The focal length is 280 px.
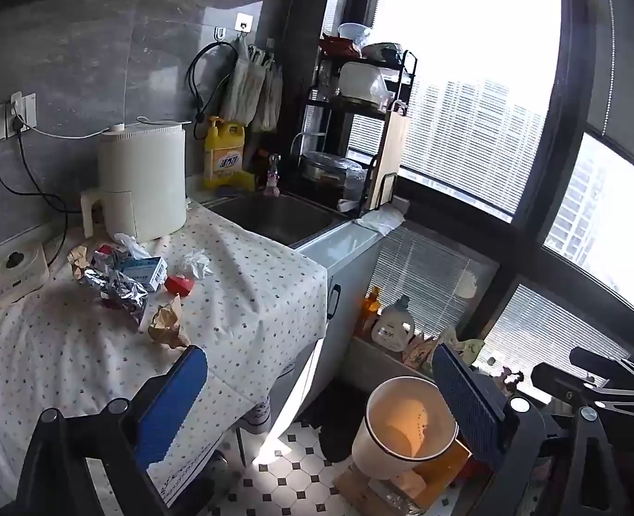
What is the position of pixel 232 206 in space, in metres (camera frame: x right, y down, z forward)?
(-0.263, -0.162, 0.855)

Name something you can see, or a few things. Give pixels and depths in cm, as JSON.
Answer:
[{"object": "sink", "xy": [272, 214], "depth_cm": 94.3}, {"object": "dotted tablecloth", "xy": [249, 304], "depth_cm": 46.0}, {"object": "red scrap", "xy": [178, 285], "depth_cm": 43.8}, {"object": "white tissue", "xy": [196, 263], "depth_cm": 50.2}, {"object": "yellow detergent bottle", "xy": [225, 154], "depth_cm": 84.1}, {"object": "white bin", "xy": [411, 420], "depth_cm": 70.7}]

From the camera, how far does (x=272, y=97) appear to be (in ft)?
2.826

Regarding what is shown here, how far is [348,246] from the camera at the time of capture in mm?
702

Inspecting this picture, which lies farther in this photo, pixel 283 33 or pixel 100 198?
pixel 283 33

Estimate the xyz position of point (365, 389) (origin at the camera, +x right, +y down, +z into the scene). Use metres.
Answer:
(0.239, 0.639, 1.268)

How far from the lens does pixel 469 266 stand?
3.034 ft

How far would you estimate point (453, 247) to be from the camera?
93.7 cm

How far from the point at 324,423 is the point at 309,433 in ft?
0.297

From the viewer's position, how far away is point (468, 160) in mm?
831

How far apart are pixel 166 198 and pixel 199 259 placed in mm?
171

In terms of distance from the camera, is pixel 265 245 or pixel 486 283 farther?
pixel 486 283

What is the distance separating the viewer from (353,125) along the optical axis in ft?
3.366

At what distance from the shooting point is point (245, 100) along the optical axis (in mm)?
796

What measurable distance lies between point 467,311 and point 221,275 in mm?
916

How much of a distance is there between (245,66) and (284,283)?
0.709 meters

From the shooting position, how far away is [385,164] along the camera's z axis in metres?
0.772

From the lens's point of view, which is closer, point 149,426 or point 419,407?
point 149,426
